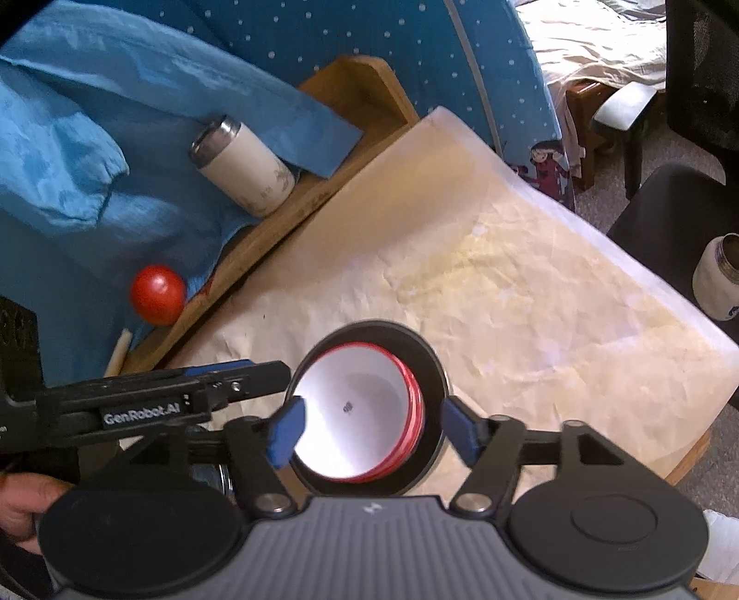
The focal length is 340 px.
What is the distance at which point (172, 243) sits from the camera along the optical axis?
1.160ft

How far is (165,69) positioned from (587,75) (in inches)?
43.45

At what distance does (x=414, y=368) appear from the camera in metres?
0.210

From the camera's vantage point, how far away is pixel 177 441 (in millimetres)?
73

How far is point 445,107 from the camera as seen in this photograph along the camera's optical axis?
1.273ft

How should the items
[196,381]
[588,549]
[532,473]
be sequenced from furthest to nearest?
[532,473] → [196,381] → [588,549]

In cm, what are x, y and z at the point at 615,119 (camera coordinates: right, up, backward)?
(37.1, 30.6, -36.0)

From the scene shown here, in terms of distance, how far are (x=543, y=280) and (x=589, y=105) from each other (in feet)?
3.043

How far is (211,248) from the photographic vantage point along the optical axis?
0.373 m

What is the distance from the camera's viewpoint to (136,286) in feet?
1.052

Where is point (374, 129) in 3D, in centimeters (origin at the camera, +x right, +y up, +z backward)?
(0.1, 19.7, -31.8)

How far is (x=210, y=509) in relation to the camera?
1.96 inches

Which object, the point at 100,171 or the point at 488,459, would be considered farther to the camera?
the point at 100,171

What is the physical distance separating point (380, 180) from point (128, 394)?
0.271 m

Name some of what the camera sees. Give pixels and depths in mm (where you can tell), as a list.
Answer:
- wooden table (688,462)
- raised wooden ledge (287,226): 329 mm
- white tumbler (245,169): 294 mm
- red tomato (157,294): 327 mm
- dark bowl (430,365): 202 mm
- wrinkled cream sheet (508,296): 243 mm

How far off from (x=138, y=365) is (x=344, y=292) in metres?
0.301

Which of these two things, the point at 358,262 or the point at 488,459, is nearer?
the point at 488,459

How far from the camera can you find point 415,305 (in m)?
0.283
